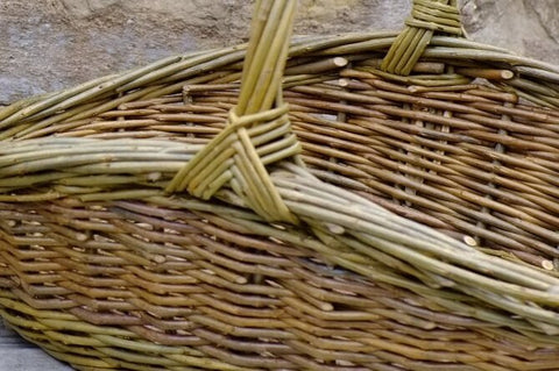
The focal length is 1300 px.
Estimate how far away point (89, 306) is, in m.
0.905
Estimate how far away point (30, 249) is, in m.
0.924
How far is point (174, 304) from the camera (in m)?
0.867
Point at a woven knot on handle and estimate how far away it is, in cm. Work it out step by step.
Location: (243, 162)
Edges: (168, 191), (294, 134)
Span in the image = sqrt((294 - 168)^2 + (191 - 134)^2) = 138 px
Real span ≈ 8.5 cm
Depth = focal length * real span / span in the image = 1300 * 8.5 / 138 = 80.1 cm
